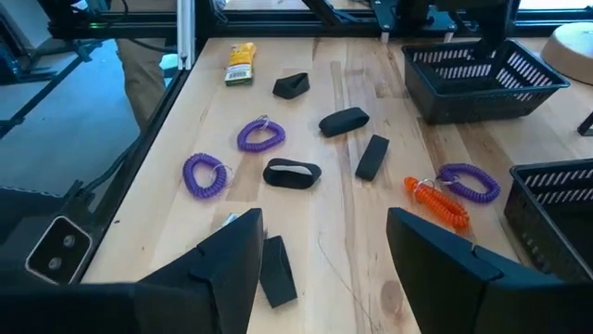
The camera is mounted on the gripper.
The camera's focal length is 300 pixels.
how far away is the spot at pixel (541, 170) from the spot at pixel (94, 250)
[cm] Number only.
38.2

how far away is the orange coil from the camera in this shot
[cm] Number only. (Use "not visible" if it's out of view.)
27.5

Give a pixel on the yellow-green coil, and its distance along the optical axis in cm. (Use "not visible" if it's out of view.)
not visible

